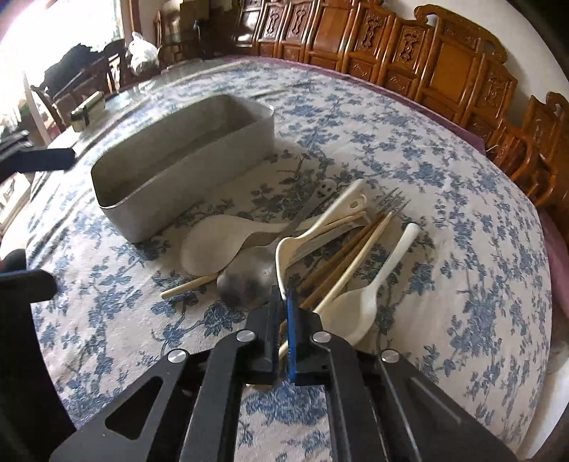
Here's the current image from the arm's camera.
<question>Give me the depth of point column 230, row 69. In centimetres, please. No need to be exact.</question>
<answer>Roughly 53 centimetres.</answer>
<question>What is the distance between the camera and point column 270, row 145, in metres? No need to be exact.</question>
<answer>It's about 0.24 metres away.</answer>
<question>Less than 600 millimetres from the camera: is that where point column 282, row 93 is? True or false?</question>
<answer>true</answer>
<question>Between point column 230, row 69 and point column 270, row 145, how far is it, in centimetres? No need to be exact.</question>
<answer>It comes to 55 centimetres.</answer>
